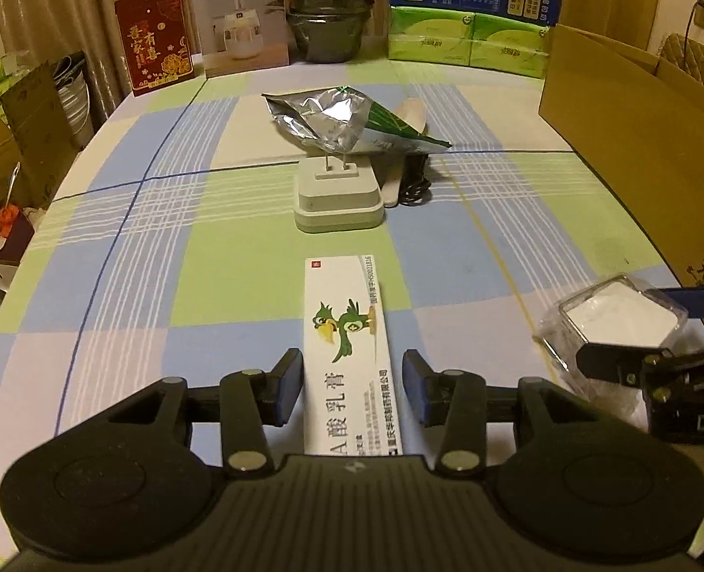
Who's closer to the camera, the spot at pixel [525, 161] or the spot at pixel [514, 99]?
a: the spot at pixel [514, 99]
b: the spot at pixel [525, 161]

b

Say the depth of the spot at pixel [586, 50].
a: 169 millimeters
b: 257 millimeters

b

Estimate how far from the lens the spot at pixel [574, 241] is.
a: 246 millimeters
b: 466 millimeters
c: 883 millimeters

a

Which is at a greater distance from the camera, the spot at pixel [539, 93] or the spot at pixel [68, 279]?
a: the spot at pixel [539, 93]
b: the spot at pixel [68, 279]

a

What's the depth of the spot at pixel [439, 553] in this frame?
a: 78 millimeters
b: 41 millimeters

b

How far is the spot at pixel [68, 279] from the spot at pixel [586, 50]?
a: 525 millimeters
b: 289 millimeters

a

